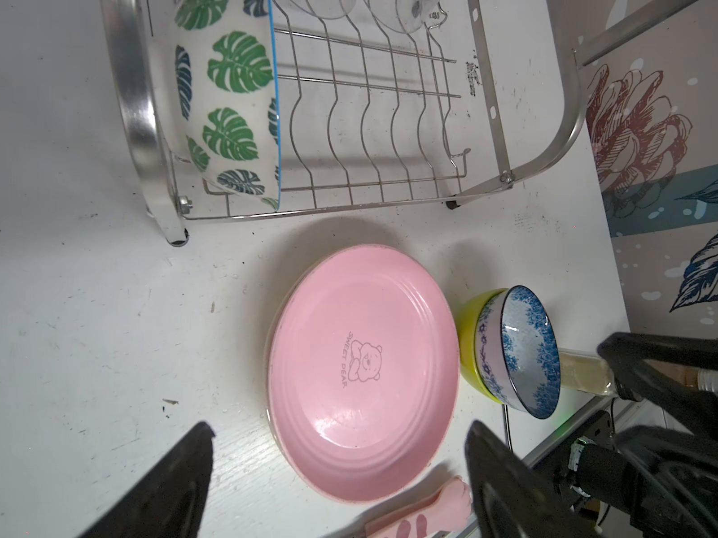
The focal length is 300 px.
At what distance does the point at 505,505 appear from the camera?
77mm

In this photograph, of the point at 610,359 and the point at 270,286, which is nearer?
the point at 610,359

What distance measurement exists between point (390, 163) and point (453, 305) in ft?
0.58

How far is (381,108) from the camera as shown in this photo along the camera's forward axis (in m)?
0.34

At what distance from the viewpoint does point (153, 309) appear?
22.2 cm

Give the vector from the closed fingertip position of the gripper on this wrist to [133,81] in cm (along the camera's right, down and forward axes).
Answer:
(-7.8, -11.5, 1.3)

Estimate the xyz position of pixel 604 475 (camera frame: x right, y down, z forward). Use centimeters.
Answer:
(31.3, 24.8, 41.9)

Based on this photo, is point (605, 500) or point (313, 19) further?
point (605, 500)

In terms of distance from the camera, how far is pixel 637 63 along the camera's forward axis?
1.832 feet

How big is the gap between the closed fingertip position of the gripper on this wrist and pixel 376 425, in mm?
211

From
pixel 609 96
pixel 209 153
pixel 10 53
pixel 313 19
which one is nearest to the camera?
pixel 209 153

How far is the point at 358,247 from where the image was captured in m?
0.26

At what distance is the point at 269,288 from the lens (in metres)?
0.27

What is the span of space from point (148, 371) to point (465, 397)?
1.099 feet

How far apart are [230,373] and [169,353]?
0.162ft

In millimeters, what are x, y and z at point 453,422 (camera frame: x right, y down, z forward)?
(109, 167, 366)

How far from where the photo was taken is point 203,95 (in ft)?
0.42

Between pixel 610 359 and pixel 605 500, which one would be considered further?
pixel 605 500

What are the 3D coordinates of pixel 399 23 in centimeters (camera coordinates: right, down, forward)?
(4.8, -27.8, 36.6)

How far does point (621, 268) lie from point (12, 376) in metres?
0.88

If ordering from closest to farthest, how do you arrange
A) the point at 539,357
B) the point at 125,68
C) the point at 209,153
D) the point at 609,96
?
the point at 125,68 < the point at 209,153 < the point at 539,357 < the point at 609,96

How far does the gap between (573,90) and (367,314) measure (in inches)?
9.59

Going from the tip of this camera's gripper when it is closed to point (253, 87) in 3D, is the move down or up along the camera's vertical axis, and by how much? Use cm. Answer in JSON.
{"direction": "up", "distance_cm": 12.2}

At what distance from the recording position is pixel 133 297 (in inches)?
8.51

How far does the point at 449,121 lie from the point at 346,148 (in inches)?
6.52

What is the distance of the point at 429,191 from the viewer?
372mm

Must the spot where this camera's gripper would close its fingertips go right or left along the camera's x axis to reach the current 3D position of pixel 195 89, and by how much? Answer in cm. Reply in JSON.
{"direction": "left", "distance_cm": 6.5}
